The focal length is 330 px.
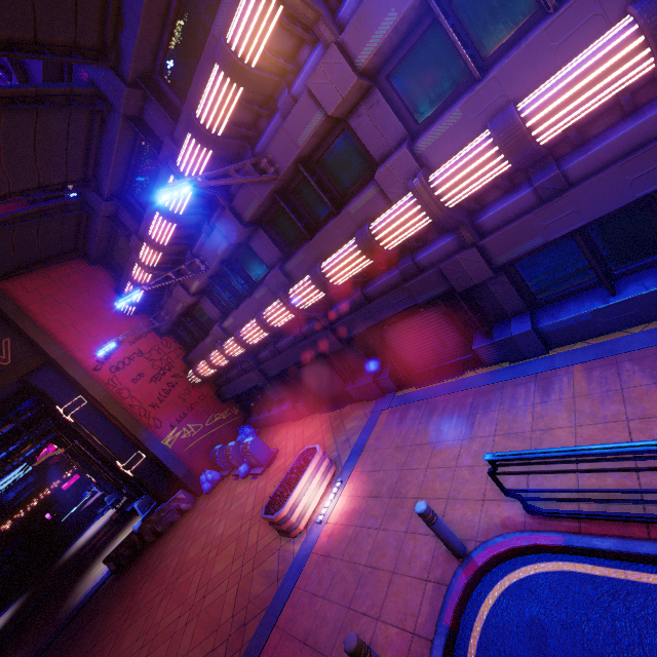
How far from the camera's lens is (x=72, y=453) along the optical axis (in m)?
28.0

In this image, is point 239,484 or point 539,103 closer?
point 539,103

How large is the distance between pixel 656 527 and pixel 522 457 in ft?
5.03

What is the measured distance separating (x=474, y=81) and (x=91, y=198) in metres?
13.6

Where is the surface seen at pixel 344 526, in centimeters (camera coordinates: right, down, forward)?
(36, 442, 735)

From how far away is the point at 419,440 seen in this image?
7.98 metres

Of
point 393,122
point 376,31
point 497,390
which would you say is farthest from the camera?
point 497,390

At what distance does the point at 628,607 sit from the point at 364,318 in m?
7.21

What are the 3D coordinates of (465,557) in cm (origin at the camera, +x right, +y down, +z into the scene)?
(210, 351, 503)

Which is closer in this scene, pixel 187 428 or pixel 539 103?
pixel 539 103

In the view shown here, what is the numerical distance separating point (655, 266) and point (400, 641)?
7703mm

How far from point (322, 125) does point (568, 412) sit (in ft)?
24.6

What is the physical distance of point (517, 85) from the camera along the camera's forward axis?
5258 mm

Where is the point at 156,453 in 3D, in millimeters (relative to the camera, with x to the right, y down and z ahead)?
(-7798, 5657, 14898)

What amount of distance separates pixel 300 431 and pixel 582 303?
10.4 m

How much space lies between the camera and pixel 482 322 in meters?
8.38

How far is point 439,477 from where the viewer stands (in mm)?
6625

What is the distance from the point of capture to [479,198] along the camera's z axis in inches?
269

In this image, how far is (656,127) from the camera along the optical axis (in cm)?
499

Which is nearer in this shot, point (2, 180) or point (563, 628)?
point (563, 628)

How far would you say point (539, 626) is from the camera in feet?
13.1

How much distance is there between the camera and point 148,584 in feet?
38.0

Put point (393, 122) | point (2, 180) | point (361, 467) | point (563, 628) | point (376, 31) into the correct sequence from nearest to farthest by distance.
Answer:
point (563, 628) < point (376, 31) < point (393, 122) < point (361, 467) < point (2, 180)
